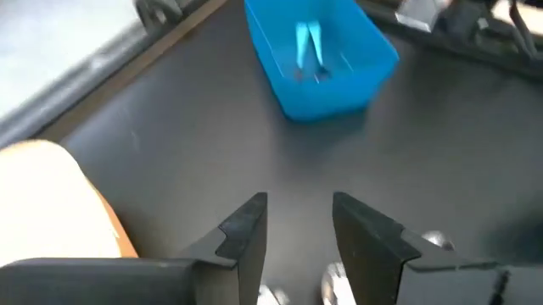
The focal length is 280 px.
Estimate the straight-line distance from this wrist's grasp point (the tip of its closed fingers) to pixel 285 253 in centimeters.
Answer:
14.2

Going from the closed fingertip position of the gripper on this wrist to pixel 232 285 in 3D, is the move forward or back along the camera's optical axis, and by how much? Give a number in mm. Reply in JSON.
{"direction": "back", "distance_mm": 57}

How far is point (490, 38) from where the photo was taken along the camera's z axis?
370 millimetres

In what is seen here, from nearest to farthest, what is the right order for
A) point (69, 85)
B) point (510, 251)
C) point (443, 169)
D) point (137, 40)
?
point (510, 251) < point (443, 169) < point (69, 85) < point (137, 40)

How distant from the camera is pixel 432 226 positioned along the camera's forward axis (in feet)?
0.821

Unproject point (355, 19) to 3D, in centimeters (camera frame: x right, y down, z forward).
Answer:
(10.3, -17.0, 34.2)

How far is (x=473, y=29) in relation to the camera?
1.176 feet

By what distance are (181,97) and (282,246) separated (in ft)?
0.700

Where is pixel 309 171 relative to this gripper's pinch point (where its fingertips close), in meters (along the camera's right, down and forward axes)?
(0.025, -0.003, 0.169)

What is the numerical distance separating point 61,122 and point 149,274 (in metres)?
0.362

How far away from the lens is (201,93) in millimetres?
334

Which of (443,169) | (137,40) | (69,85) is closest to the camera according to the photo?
(443,169)

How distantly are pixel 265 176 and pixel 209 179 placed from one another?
0.056 m

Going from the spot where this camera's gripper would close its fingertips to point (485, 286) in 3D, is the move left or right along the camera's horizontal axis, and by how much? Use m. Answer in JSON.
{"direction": "right", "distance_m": 0.020}

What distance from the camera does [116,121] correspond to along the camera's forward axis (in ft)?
1.023

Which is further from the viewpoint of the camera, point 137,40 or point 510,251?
point 137,40

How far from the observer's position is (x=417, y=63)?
0.363 meters

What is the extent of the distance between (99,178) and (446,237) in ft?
1.102

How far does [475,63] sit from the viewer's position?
36.3cm

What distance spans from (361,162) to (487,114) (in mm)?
171

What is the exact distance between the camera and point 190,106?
32.3 cm

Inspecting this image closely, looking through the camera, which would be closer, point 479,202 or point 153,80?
point 479,202

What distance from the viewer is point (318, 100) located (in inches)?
11.58

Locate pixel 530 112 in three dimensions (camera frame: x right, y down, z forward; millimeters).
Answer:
(301, -51, 320)

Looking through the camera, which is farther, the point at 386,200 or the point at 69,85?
the point at 69,85

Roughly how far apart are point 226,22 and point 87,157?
0.878ft

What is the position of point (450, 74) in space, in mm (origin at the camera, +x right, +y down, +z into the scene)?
(229, -106, 353)
